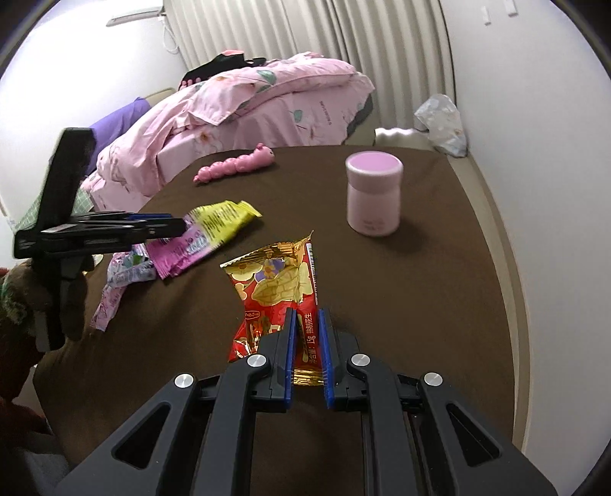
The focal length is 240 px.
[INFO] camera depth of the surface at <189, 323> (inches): 7.0
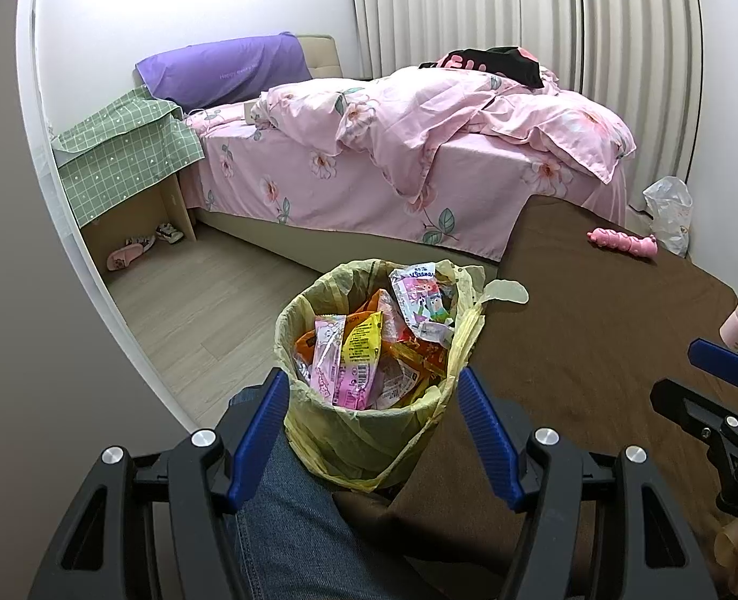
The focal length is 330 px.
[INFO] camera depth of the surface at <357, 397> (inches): 12.6
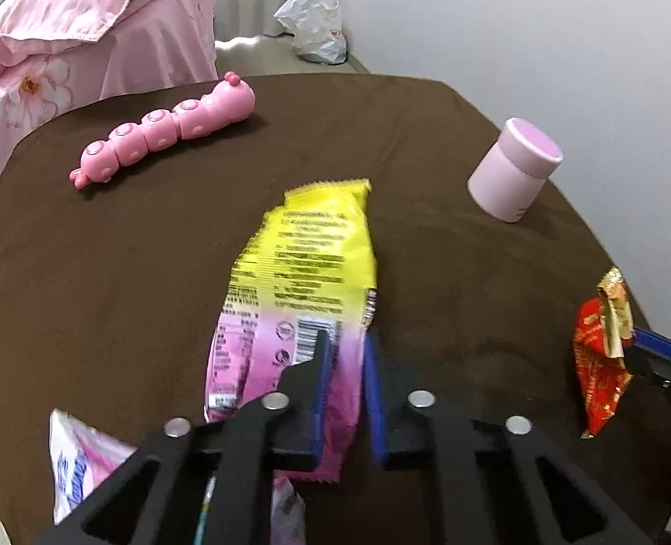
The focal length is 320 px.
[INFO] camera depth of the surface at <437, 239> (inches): 7.4
